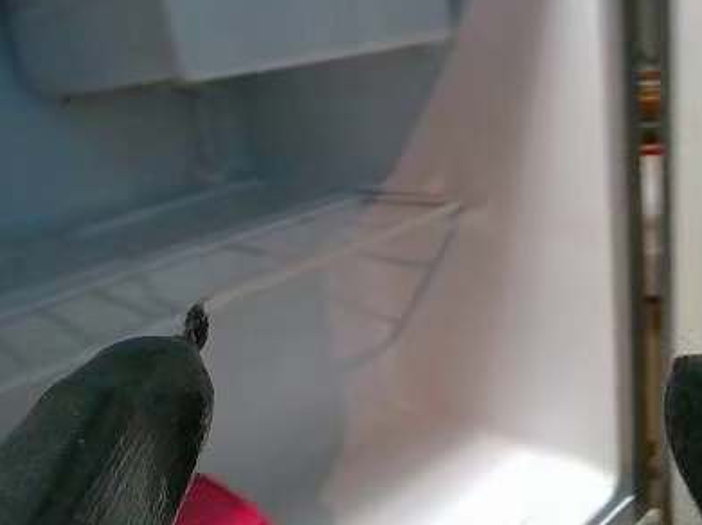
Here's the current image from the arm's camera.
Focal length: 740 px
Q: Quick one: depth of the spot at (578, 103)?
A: 404 millimetres.
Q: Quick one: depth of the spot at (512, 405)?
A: 501 millimetres.
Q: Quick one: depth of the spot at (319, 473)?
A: 521 millimetres.
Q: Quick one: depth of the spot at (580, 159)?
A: 412 millimetres.
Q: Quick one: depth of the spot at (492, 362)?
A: 504 millimetres.
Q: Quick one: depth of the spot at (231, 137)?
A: 624 millimetres.
